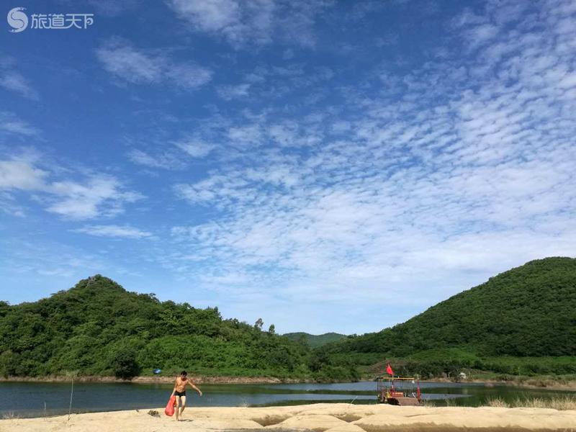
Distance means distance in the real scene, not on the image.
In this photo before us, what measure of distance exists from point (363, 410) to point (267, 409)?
7168 mm

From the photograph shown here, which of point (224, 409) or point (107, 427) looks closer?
point (107, 427)

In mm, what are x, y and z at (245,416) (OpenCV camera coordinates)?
(-2766, 13169, 29016)

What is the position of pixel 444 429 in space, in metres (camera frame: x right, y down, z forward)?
(8.59, 11.71, 24.23)

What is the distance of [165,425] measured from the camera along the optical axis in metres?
21.9

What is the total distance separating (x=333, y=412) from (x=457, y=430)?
9854 millimetres

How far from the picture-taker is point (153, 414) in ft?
90.0

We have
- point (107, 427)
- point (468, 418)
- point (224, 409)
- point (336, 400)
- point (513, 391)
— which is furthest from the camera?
point (513, 391)

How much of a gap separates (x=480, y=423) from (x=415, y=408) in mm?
6991

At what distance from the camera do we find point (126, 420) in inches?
952

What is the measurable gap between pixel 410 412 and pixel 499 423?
534cm

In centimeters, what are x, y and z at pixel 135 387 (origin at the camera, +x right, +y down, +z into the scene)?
(-2441, 2740, 7050)

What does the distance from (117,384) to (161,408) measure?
51.3 m

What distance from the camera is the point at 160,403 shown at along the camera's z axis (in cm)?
4531

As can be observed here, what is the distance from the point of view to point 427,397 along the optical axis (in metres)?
64.4

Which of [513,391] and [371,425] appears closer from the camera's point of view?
[371,425]

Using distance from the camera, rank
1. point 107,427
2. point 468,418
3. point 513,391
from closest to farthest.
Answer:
1. point 107,427
2. point 468,418
3. point 513,391

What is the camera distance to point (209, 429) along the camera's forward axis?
2153 centimetres

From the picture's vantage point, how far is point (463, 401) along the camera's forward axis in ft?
182

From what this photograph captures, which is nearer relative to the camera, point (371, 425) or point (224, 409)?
point (371, 425)

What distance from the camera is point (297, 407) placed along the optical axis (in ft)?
115

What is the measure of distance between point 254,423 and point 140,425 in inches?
265

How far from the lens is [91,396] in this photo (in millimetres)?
53906
